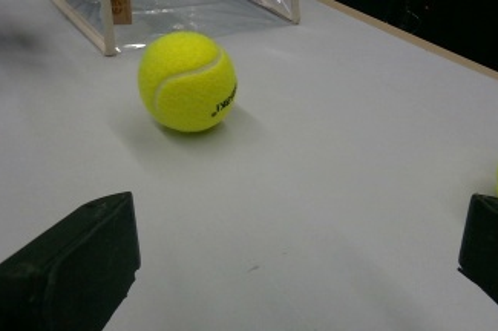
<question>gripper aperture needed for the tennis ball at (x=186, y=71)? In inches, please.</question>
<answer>2.4 inches.</answer>
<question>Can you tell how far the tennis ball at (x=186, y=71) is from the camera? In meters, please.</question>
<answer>0.201 meters.</answer>
